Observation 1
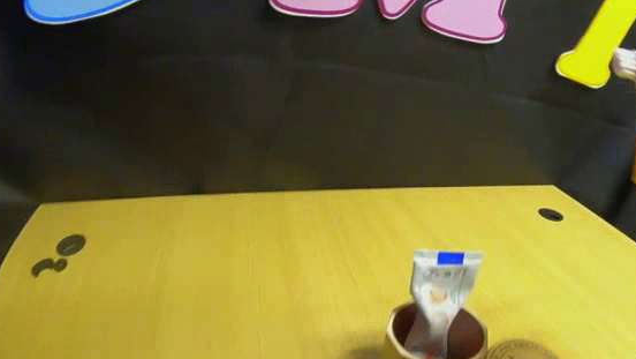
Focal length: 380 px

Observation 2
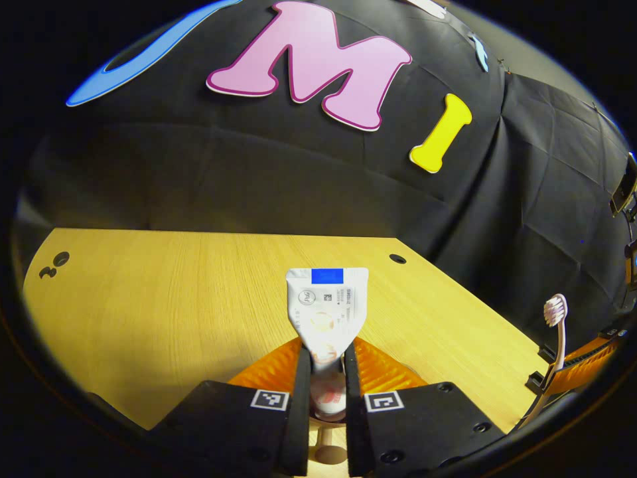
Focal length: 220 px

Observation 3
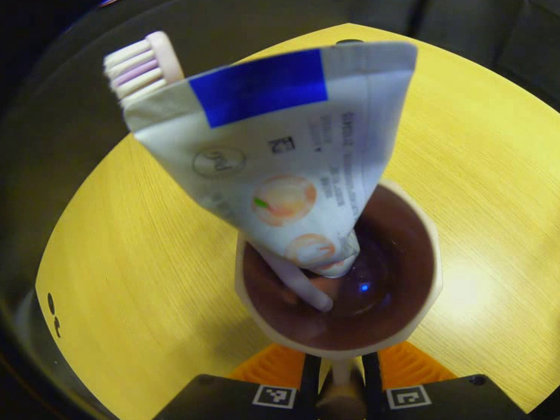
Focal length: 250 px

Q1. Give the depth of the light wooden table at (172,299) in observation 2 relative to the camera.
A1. 0.232 m.

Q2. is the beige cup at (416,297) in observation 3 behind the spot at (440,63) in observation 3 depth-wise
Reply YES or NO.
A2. NO

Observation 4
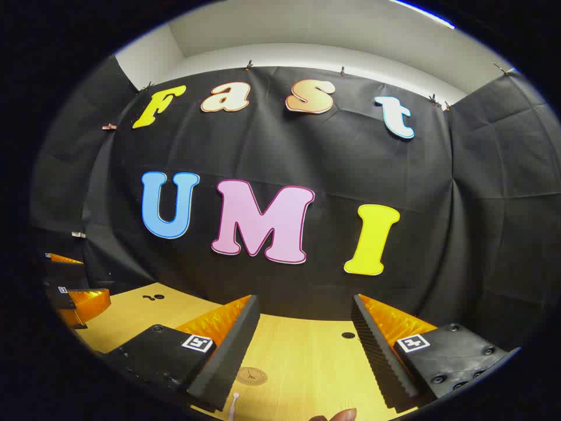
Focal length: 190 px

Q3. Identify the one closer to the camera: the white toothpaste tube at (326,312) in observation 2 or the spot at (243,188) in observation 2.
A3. The white toothpaste tube at (326,312) in observation 2.

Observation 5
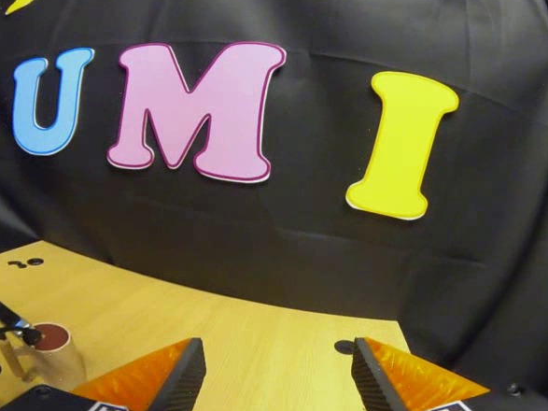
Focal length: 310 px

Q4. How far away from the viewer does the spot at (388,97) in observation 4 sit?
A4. 0.684 m or so.

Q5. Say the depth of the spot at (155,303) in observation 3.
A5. Close to 0.218 m.

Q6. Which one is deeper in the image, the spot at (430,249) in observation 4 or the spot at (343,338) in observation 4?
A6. The more distant is the spot at (430,249) in observation 4.

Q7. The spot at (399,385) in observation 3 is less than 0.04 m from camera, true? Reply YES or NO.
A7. NO

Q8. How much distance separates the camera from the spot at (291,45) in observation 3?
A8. Close to 0.379 m.

